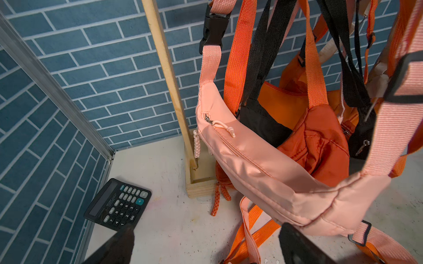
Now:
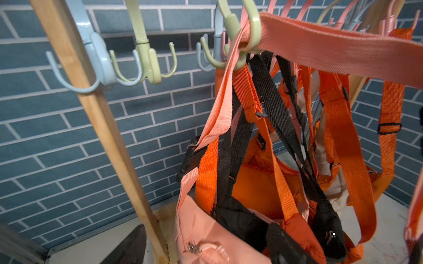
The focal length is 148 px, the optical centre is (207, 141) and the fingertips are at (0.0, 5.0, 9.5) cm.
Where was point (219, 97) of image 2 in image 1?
out of view
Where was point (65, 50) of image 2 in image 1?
out of view
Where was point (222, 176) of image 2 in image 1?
[250, 73]
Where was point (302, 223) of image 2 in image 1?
[329, 113]
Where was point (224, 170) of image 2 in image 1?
[253, 67]
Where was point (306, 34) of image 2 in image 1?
out of view
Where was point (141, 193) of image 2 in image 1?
[180, 98]
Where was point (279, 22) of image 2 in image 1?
out of view
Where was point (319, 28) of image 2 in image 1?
out of view
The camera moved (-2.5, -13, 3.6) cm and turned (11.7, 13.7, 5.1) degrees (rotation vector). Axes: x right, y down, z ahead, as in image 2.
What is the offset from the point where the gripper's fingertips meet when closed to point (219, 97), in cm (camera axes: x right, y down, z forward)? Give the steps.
In image 1: out of view, so can't triangulate
Estimated depth ≈ 15.4 cm
Right of the camera ≈ 1.3 cm
Down from the camera ≈ -4.2 cm
Offset = (right, down, depth) − fingertips = (1.3, -4.2, 15.4) − (0.0, 5.0, 9.5) = (1.3, -9.2, 5.9) cm
Between the fingers? no
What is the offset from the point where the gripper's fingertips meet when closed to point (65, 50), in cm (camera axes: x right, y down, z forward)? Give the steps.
In image 1: out of view, so can't triangulate
Estimated depth ≈ 14.4 cm
Right of the camera ≈ -13.7 cm
Down from the camera ≈ -8.3 cm
Offset = (right, down, depth) − fingertips = (-13.7, -8.3, 14.4) − (0.0, 5.0, 9.5) = (-13.7, -13.3, 4.9) cm
Between the fingers? no
